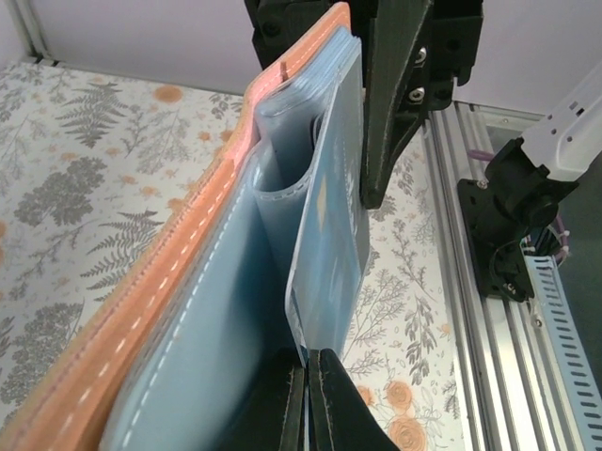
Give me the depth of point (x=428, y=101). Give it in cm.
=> 19.3 cm
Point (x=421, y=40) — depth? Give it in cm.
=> 15.6 cm
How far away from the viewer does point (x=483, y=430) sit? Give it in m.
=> 0.417 m
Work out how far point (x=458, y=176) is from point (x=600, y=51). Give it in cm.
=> 33.3 cm
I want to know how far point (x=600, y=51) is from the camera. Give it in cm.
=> 67.5 cm
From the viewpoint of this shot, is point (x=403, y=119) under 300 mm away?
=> Yes
